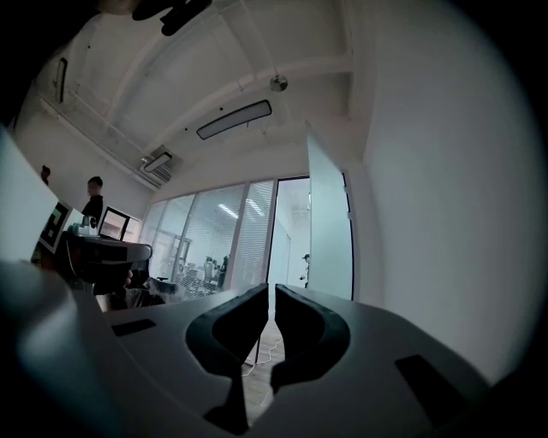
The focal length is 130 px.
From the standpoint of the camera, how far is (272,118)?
7.114 feet

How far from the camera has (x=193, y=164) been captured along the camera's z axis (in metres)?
2.914

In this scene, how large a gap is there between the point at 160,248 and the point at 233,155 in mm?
2498

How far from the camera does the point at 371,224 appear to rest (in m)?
1.155

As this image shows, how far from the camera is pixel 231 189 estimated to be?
2.027 meters

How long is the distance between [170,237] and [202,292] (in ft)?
4.659

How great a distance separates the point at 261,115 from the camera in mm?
1369

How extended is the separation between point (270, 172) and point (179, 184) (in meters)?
2.522

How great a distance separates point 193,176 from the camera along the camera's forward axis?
8.679 feet

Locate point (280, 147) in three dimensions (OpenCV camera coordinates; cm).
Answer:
(11.8, -120.6, 202.3)

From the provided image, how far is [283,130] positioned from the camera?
2190mm

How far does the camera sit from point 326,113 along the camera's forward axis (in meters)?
1.926

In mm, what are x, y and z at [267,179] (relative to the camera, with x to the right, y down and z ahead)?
(-86, -579, 1840)

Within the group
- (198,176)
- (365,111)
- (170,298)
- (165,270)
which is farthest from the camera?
(198,176)

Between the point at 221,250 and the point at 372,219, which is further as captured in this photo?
the point at 221,250

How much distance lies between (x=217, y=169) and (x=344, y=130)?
2.443m

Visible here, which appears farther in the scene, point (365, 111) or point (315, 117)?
point (315, 117)

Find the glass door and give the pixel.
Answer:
(330, 232)
